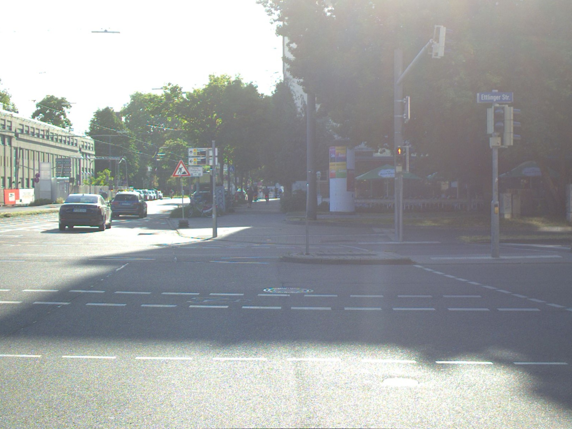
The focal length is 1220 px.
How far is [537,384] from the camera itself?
1028cm

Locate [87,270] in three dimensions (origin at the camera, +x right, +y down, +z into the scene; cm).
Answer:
(-367, 102, 2266)

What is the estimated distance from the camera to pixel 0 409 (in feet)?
28.7

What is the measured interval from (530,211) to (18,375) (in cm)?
4124

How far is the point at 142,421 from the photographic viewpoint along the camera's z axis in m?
8.40

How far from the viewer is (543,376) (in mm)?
10793

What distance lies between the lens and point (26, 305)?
1611cm

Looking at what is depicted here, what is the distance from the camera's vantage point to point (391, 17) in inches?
1842

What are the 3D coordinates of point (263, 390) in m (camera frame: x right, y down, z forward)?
(-0.18, 1.38, 9.71)

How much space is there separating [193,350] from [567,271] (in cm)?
1215

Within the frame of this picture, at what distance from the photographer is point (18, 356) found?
1162cm

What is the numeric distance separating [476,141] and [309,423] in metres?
40.0

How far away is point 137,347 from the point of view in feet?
40.7

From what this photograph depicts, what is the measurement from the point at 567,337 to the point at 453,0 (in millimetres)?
34385

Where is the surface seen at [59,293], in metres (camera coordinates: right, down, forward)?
(-3.30, 1.15, 17.88)

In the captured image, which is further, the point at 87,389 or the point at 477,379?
the point at 477,379

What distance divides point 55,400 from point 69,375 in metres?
1.33

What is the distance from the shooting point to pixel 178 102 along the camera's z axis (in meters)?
78.9

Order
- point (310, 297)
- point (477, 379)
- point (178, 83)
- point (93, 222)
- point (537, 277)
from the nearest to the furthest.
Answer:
point (477, 379) → point (310, 297) → point (537, 277) → point (93, 222) → point (178, 83)

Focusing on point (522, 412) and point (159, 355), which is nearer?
point (522, 412)

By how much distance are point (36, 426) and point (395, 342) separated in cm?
573

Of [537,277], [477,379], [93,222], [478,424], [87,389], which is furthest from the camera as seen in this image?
[93,222]

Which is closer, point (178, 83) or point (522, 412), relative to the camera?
point (522, 412)
